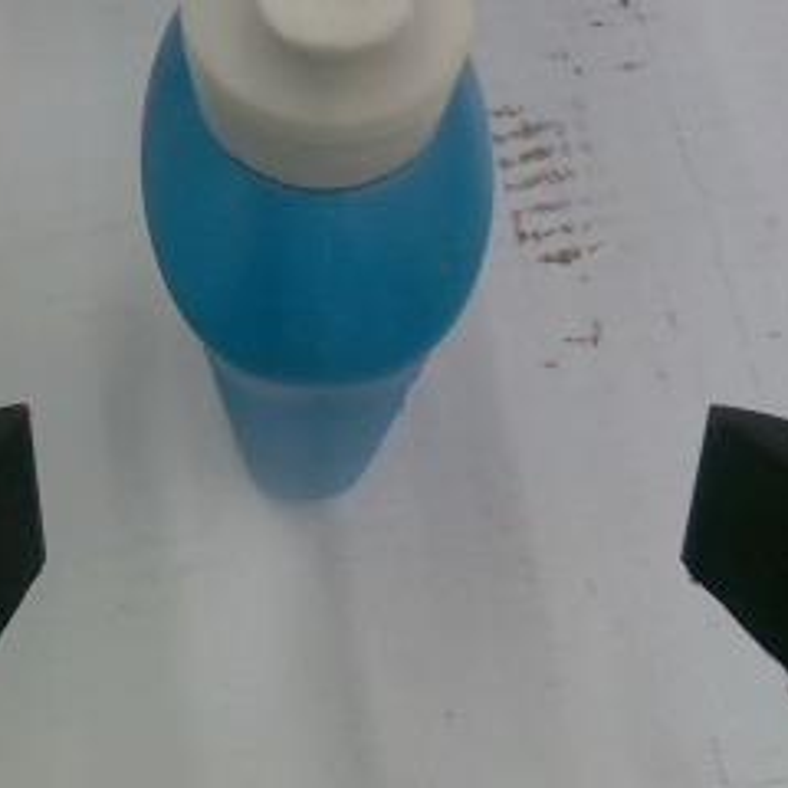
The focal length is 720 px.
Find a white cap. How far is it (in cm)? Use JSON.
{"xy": [326, 73], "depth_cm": 6.8}
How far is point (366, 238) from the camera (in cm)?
9.1
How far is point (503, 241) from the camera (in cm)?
27.7
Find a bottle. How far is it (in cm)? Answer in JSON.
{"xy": [316, 172], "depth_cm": 8.3}
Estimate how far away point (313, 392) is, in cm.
10.6
